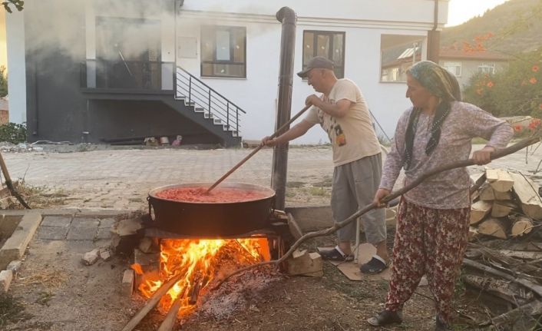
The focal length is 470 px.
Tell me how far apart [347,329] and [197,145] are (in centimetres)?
1307

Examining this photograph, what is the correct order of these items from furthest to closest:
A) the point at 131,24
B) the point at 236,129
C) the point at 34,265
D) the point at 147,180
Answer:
the point at 236,129
the point at 131,24
the point at 147,180
the point at 34,265

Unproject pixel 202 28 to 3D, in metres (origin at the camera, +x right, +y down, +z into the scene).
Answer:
(-2.48, -4.93, 16.80)

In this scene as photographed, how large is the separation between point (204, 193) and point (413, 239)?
1.87 meters

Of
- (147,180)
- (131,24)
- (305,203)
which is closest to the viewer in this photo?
(305,203)

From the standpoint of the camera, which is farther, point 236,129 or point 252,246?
point 236,129

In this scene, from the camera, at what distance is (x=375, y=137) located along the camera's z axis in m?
4.21

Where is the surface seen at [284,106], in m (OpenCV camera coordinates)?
(0.14, -0.61, 4.82)

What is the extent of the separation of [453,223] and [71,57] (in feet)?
50.4

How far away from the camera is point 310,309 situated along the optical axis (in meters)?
3.52

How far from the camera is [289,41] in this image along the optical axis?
4.79 metres

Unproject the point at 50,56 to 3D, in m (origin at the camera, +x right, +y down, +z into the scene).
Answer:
(-7.50, -3.70, 15.82)

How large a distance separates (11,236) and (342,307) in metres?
3.04

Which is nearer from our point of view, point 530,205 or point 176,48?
point 530,205

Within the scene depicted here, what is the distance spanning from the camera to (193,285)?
3.71 metres

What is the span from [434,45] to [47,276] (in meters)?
17.2

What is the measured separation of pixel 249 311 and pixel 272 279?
590 millimetres

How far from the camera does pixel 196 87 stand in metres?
16.5

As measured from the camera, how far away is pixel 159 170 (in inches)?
380

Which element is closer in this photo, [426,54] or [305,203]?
[305,203]

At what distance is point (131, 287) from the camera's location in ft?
12.1

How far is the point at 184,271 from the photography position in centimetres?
388

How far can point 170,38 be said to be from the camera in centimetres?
1544
